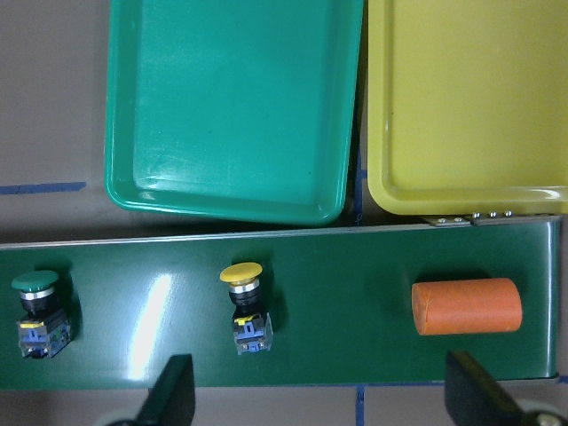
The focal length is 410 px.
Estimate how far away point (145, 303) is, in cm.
40.0
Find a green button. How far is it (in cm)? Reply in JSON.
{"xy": [34, 281], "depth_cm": 38.6}
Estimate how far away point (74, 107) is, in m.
0.452
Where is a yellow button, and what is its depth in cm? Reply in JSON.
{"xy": [240, 272], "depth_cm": 37.1}
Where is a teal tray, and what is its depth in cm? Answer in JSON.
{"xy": [232, 93], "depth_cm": 43.7}
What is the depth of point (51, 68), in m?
0.449
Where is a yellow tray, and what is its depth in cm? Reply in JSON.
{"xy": [468, 74], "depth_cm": 42.0}
